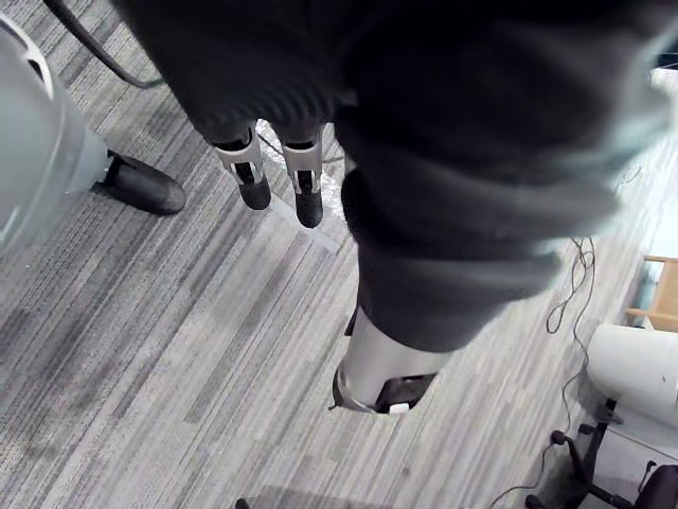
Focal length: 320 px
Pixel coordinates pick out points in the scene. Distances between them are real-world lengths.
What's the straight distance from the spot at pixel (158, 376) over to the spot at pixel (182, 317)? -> The distance of the spot at pixel (158, 376) from the spot at pixel (182, 317) is about 117 mm.
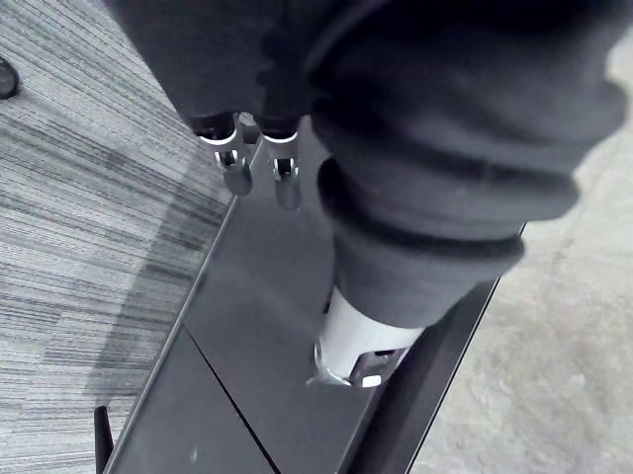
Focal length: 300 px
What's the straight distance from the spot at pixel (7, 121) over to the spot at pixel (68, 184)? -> The distance of the spot at pixel (7, 121) from the spot at pixel (68, 184) is about 110 mm.
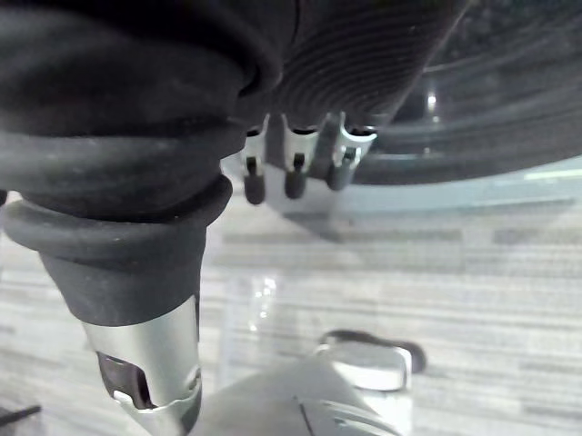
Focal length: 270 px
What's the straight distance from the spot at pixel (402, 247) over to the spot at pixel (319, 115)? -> The distance of the spot at pixel (402, 247) from the spot at pixel (319, 115) is about 503 mm.
